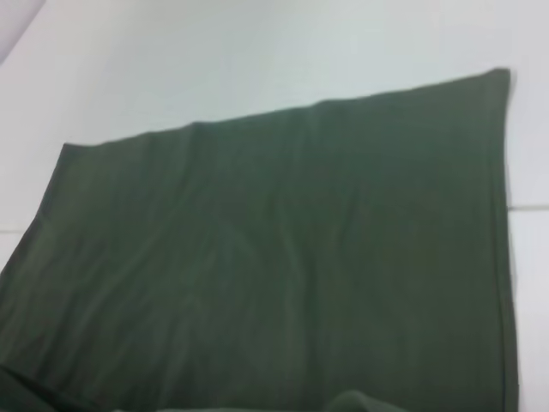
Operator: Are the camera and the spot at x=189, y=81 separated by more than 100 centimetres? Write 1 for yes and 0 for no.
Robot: 0
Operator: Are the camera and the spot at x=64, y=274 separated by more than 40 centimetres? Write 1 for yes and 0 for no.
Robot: 1
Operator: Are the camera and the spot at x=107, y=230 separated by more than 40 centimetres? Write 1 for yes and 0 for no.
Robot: 1
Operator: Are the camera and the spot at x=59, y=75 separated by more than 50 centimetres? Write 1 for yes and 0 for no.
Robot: 1
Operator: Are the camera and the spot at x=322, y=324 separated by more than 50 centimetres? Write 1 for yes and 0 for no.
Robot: 0
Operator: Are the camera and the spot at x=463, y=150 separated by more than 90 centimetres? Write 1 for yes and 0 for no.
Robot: 0
